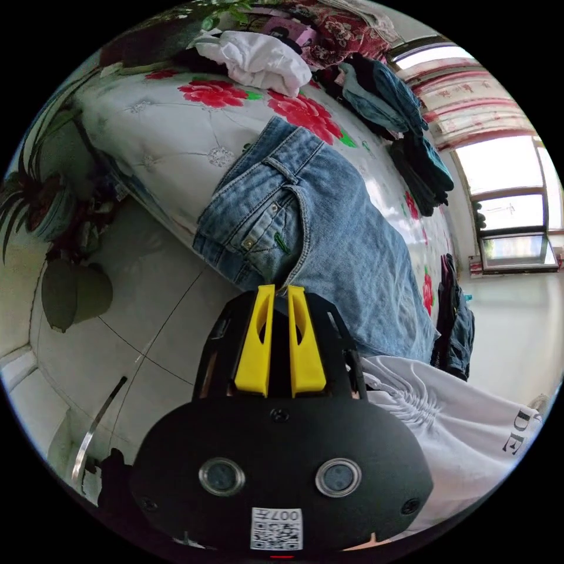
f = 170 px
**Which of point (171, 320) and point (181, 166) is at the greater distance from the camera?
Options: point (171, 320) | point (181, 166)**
point (171, 320)

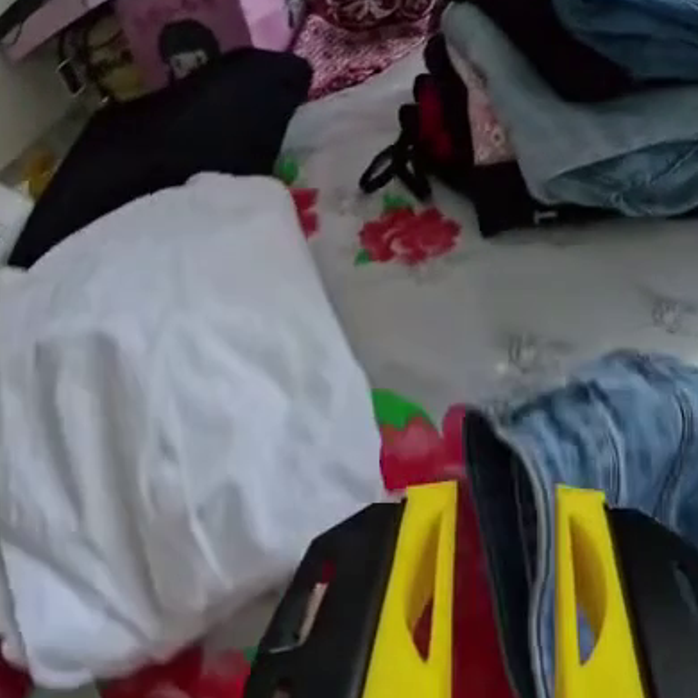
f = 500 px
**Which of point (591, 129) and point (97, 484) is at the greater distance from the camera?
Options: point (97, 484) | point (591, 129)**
point (591, 129)

